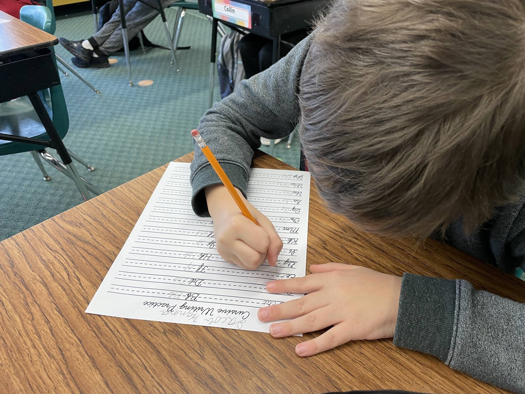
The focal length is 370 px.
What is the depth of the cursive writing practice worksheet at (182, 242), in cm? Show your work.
Endpoints: (93, 295), (301, 294)
Physical size ~ 28.1 cm
Size in the image = sqrt((301 - 93)**2 + (295 - 294)**2) = 208 px
Depth = focal length * physical size / size in the image = 370 * 28.1 / 208 = 50.0 cm
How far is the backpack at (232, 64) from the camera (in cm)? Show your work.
Endpoints: (229, 32), (232, 93)
Physical size ~ 31.9 cm
Size in the image = sqrt((232 - 229)**2 + (93 - 32)**2) = 61 px
Depth = focal length * physical size / size in the image = 370 * 31.9 / 61 = 193.5 cm
